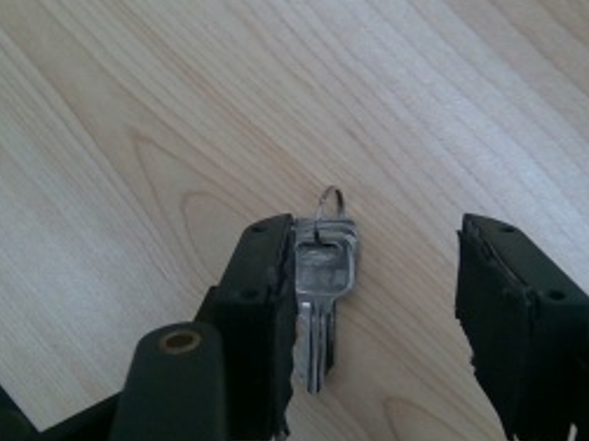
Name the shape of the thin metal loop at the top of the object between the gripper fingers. A round ring
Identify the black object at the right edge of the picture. It is one of the gripper's fingers.
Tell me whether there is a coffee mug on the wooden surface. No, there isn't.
Does the small silver key at (320,292) appear closer to the camera than point (287,242) in this picture? No.
